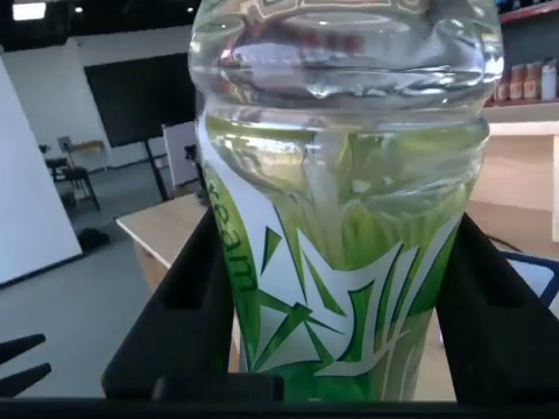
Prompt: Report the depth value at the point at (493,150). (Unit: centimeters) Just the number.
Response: 59.5

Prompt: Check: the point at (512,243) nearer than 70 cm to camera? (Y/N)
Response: Y

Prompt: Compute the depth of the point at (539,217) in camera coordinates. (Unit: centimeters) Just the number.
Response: 55.0

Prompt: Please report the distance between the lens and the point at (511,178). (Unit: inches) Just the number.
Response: 23.0

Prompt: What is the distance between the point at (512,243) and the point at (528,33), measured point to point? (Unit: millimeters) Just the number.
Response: 2031

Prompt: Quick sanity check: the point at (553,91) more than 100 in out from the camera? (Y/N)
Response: N

